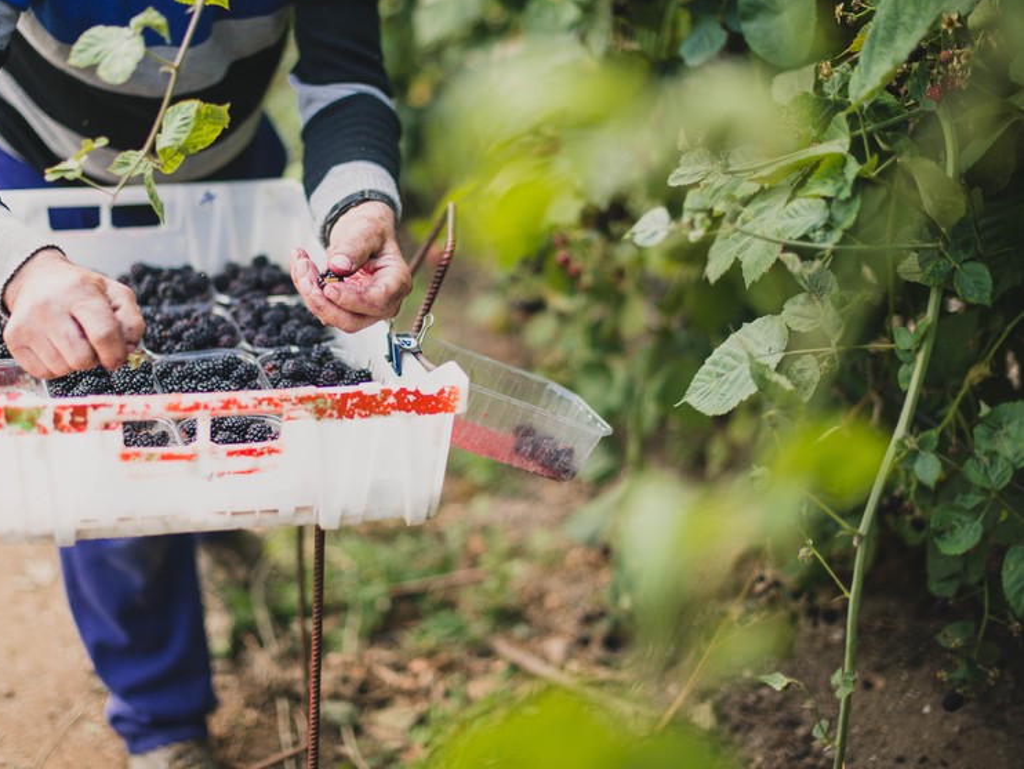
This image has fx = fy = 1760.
| depth reading for the clear plastic container at (519, 416) | 1.67 meters. |
| the white plastic crate at (199, 479) to the rusty rebar at (436, 268) straight line | 0.36 meters. |
| camera depth of the blue trousers at (142, 573) | 2.02 meters. |
| the white plastic crate at (199, 479) depth (from camera) | 1.54 meters. |
| the rusty rebar at (436, 268) depth estimate | 1.76 meters. |
| closer: the spot at pixel (658, 639) or the spot at pixel (127, 40) | The spot at pixel (127, 40). |
| depth to the pile of blackberries at (312, 369) | 1.74 meters. |
| range the pile of blackberries at (312, 369) to the blue trousers at (142, 573) | 0.42 meters. |
